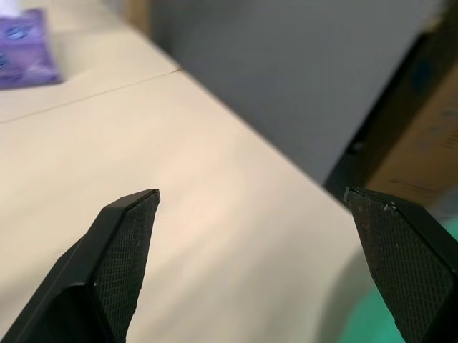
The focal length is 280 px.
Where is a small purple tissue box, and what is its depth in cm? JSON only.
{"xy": [27, 66], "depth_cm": 33.9}
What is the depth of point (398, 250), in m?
0.07
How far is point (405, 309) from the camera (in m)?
0.07
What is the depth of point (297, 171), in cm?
30.1
